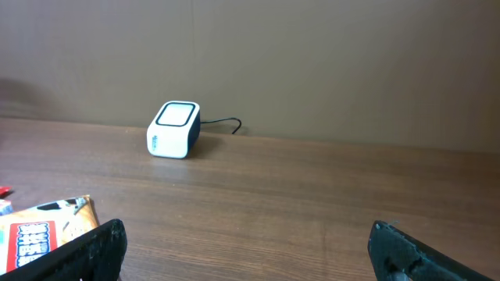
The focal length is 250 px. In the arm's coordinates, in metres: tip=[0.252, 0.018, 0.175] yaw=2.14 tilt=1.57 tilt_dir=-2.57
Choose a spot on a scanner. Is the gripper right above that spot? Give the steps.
Scanner: at (173, 128)
Where the gripper would land: below the image
Offset right in the image ≈ -0.150 m
Offset up in the image ≈ 0.405 m
Image right, in the arm's axes = (cos(yaw), sin(yaw)) = (cos(2.14), sin(2.14)) = (-0.539, 0.842)
Image up, in the arm's axes = (-sin(yaw), cos(yaw)) = (-0.842, -0.539)
Move = offset right × image right + offset up × image up = -0.150 × (-0.539, 0.842) + 0.405 × (-0.842, -0.539) = (-0.260, -0.345) m
Goal = tip + move = (0.252, 0.018) + (-0.260, -0.345) = (-0.008, -0.327) m
Distance to move = √((-0.260)² + (-0.345)²) = 0.432 m
Lined up (within 0.02 m)? 0.432 ≥ 0.02, so no
